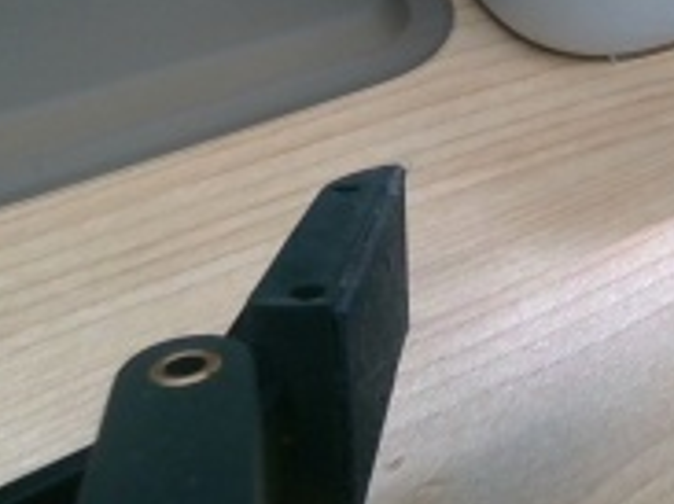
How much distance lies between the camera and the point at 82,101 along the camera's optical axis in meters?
0.179

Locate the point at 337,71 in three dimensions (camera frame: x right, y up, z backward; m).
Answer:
(0.000, 0.040, -0.179)

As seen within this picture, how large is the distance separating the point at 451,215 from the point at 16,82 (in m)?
0.097

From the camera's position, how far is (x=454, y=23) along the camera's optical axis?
0.187m

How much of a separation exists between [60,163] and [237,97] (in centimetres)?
3.6

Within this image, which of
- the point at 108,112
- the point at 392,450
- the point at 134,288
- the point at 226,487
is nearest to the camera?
the point at 226,487

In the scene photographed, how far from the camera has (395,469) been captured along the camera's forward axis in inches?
4.92

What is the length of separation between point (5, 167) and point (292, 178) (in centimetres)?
5.5

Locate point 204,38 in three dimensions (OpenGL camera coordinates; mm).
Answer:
(-29, 49, -188)

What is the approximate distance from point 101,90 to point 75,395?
71mm

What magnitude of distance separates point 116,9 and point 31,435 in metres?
0.104

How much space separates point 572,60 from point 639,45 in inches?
0.62

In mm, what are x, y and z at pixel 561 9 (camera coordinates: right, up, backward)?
(48, 53, -165)

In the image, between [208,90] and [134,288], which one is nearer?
[134,288]

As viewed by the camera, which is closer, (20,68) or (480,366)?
(480,366)

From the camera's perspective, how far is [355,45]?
184 mm

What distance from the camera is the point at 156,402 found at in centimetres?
6.6

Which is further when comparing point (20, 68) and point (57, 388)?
point (20, 68)

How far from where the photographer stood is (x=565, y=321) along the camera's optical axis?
13.7 cm

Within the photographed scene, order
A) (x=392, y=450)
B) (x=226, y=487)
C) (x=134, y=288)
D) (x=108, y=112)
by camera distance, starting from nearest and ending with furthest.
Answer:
(x=226, y=487)
(x=392, y=450)
(x=134, y=288)
(x=108, y=112)

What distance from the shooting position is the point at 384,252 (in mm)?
89

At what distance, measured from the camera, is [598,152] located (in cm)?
15.9

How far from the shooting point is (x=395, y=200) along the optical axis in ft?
0.314
